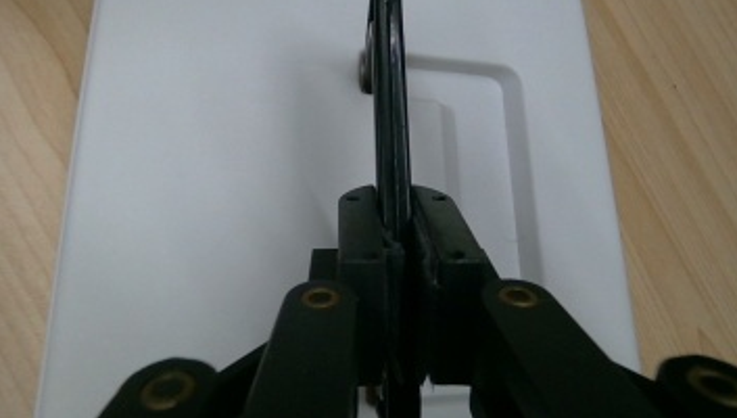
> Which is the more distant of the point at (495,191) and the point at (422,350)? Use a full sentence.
Seen from the camera, of the point at (495,191) and the point at (422,350) the further one is the point at (495,191).
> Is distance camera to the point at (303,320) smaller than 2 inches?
Nope
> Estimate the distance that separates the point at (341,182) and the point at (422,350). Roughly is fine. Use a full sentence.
Between the point at (341,182) and the point at (422,350), the distance is 4 inches.
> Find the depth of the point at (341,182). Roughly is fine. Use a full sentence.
In camera coordinates, the point at (341,182) has a depth of 7 inches.
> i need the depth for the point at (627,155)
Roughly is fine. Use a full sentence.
Relative to the camera, the point at (627,155) sits at a depth of 8 inches.
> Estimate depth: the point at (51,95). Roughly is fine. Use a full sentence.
The estimated depth of the point at (51,95) from the camera is 6 inches.
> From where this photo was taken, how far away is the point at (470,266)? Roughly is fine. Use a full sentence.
The point at (470,266) has a depth from the camera of 3 inches.
